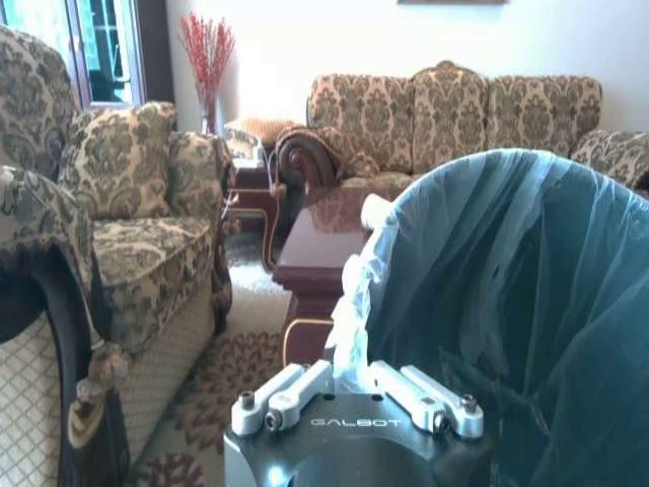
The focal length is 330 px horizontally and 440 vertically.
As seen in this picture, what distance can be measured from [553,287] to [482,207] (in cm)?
6.8

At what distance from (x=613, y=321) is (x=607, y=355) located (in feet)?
0.060

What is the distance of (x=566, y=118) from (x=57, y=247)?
2779 millimetres

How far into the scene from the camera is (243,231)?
7.581ft

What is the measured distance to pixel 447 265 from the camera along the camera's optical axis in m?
0.228

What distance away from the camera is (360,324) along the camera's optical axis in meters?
0.158

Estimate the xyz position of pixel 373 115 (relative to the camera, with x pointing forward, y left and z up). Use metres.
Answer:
(2.330, -0.327, 0.692)

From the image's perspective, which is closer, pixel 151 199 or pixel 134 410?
pixel 134 410

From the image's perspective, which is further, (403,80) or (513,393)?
(403,80)

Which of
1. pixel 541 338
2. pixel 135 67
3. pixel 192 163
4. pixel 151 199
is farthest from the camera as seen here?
pixel 135 67

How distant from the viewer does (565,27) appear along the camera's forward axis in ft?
8.040

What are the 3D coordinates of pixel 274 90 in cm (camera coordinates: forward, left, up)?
(263.9, 42.6, 93.0)

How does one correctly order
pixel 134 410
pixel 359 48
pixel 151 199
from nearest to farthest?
pixel 134 410, pixel 151 199, pixel 359 48

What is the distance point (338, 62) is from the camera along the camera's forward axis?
2576 millimetres

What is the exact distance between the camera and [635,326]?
20.7 centimetres

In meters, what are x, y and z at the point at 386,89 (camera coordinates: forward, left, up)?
(2.331, -0.421, 0.828)

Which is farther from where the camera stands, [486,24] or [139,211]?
[486,24]

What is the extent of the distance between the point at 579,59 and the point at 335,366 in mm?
3214

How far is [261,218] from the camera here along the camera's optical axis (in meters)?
2.059

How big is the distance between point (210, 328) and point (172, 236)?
1.410ft

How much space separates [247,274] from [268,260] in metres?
0.140

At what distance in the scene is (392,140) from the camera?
2.335m

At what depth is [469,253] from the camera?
22.9cm
